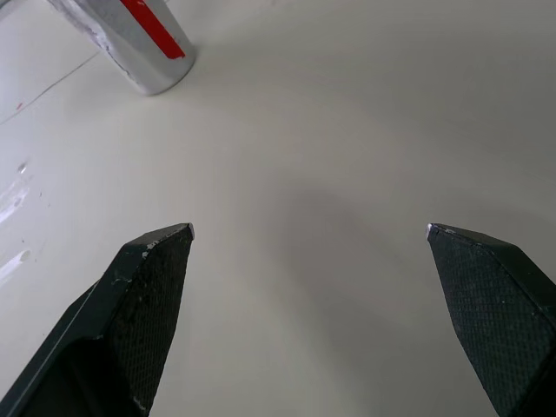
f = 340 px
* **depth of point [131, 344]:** 6 centimetres.
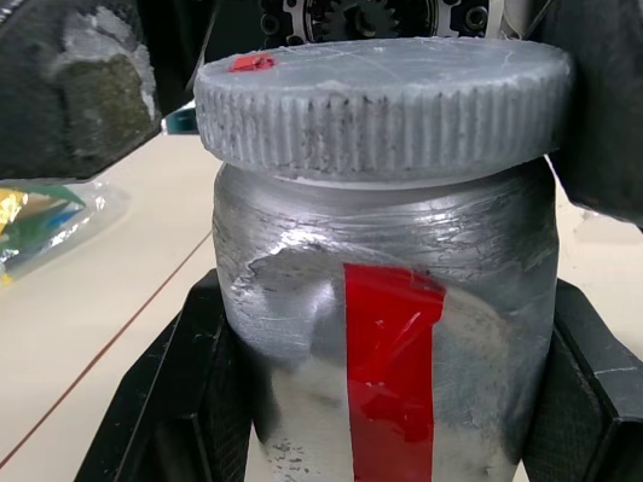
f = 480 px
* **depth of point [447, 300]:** 6 centimetres.
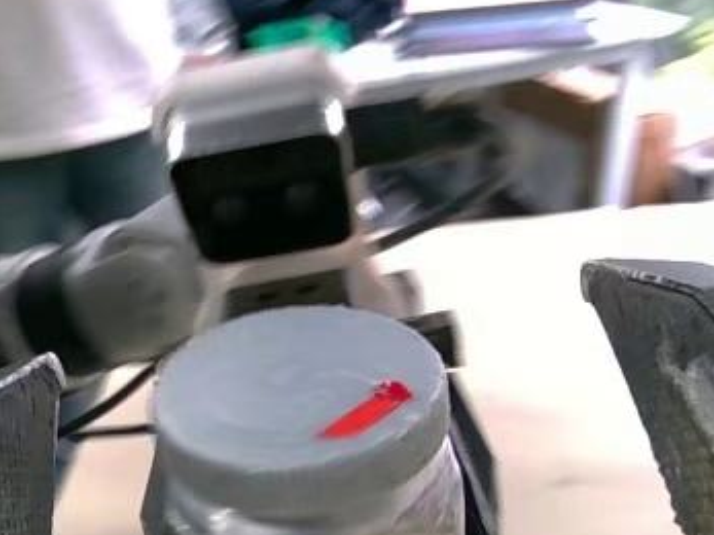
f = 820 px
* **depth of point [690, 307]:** 8 centimetres.
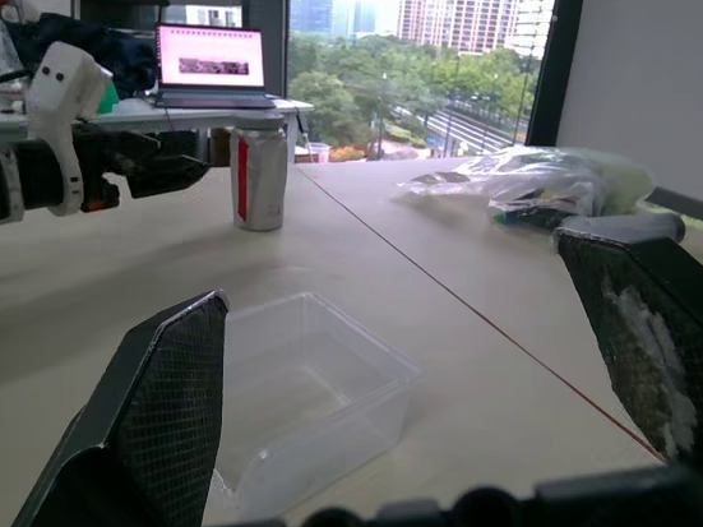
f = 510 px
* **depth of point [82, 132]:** 36 centimetres.
